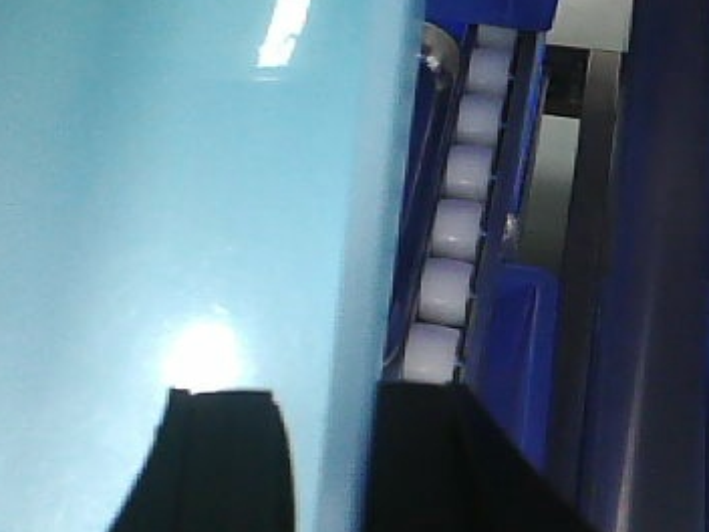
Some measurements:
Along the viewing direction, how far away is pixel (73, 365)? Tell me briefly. Close to 20.6 cm.
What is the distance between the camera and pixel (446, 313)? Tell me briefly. Looks like 47.3 cm.
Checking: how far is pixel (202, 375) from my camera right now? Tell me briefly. About 20.4 cm.
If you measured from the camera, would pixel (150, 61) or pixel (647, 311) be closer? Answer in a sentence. Pixel (150, 61) is closer.
